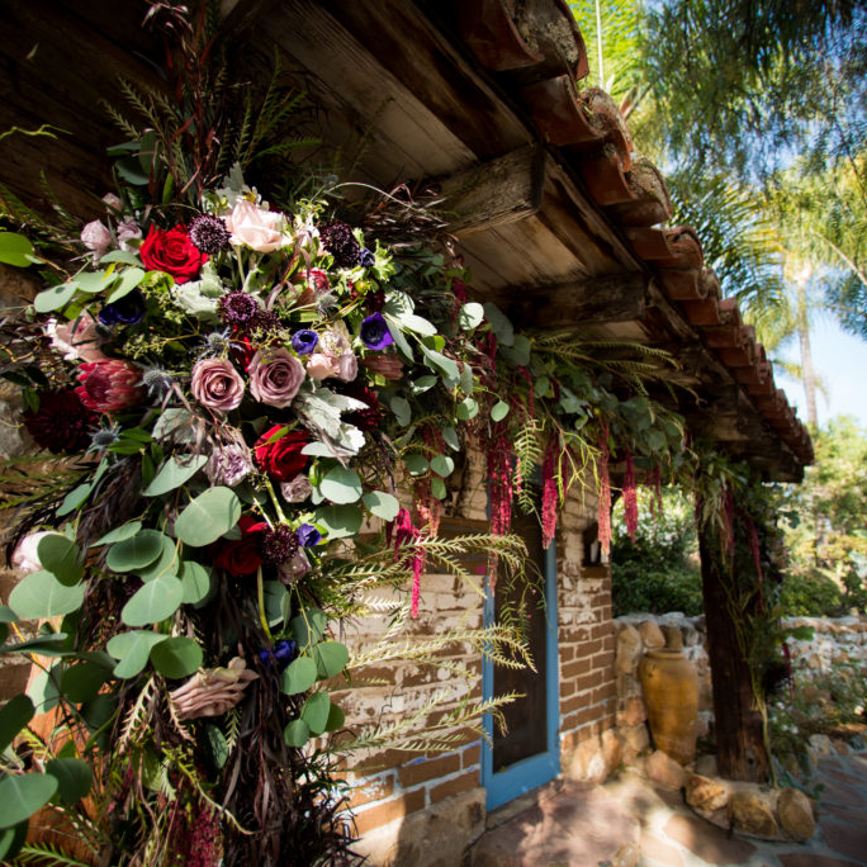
The blue door frame @ (540, 761) or the spot at (257, 361): which one is nearer the camera?

The spot at (257, 361), it seems.

How far is it from the terracotta urn @ (671, 699) over to the spot at (648, 714)?

Approximately 25 cm.

Give me the depth of the terracotta urn @ (671, 699).

Roughly 453 cm.

In this picture, how far from the camera is the wooden support post @ (728, 673)?

Roughly 449 cm from the viewpoint.

Is the spot at (648, 714) or the spot at (475, 200) the nearer one?

The spot at (475, 200) is closer.

Please tell me the depth of the spot at (194, 79) as seen from the camera.

It's 162 cm away.

